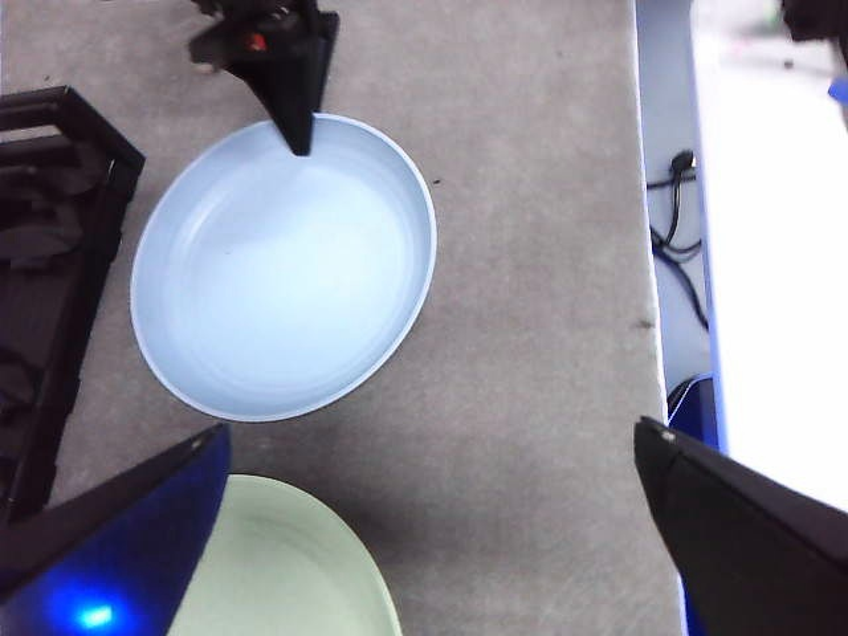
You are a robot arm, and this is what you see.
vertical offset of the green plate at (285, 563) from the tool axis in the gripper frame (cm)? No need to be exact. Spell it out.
down sixteen centimetres

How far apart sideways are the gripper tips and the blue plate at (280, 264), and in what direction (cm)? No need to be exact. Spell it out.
left ten centimetres

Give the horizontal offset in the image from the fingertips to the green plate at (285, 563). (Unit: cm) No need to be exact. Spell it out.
left eight centimetres

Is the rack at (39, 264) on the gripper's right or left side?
left

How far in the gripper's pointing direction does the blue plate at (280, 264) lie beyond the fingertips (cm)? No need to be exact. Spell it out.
twenty-seven centimetres

